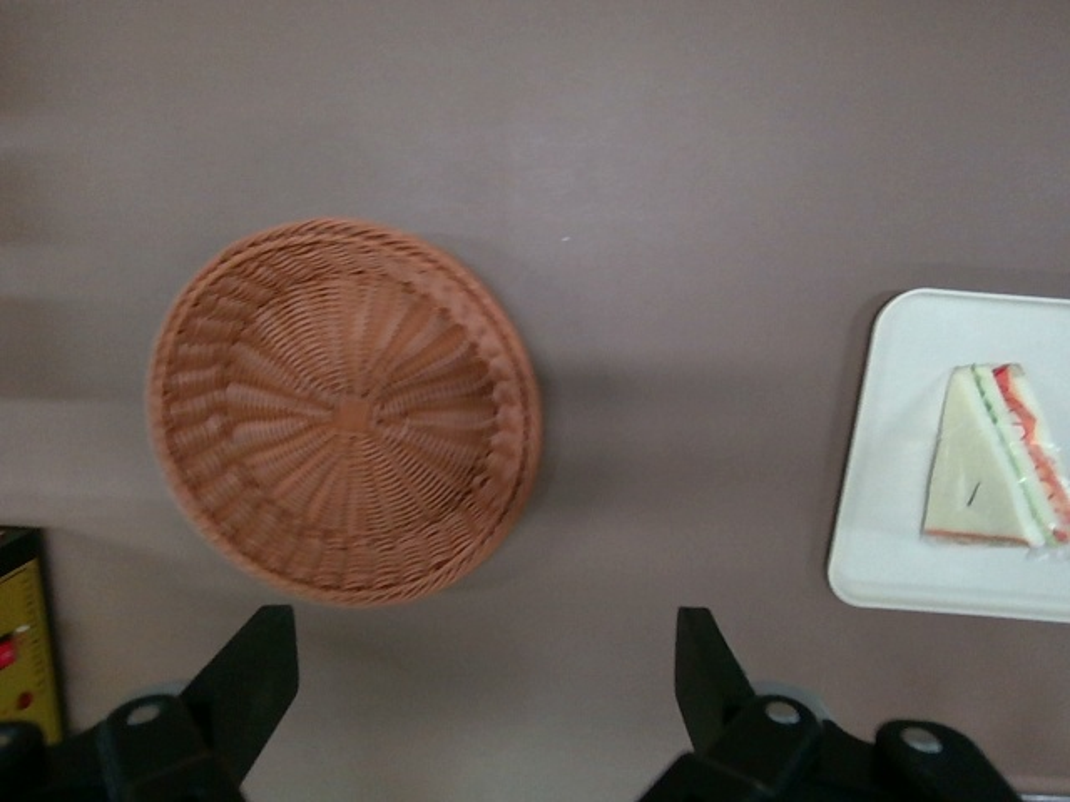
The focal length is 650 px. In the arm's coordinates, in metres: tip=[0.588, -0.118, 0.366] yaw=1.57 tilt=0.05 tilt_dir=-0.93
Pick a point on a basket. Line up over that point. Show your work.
Basket: at (346, 421)
Spot straight below the gripper: (537, 398)
Offset right in the picture ≈ -0.156 m
Offset up in the picture ≈ -0.027 m
Picture right, in the arm's axes = (cos(yaw), sin(yaw)) = (cos(1.57), sin(1.57)) = (0.001, 1.000)
Picture up, in the arm's axes = (-sin(yaw), cos(yaw)) = (-1.000, 0.001)
Move = offset right × picture right + offset up × picture up = -0.156 × (0.001, 1.000) + (-0.027) × (-1.000, 0.001) = (0.027, -0.156) m
Target = tip + move = (0.588, -0.118) + (0.027, -0.156) = (0.615, -0.274) m
Length of the move = √(0.027² + (-0.156)²) = 0.158 m
Lined up before the move (within 0.02 m)? 0.158 ≥ 0.02, so no
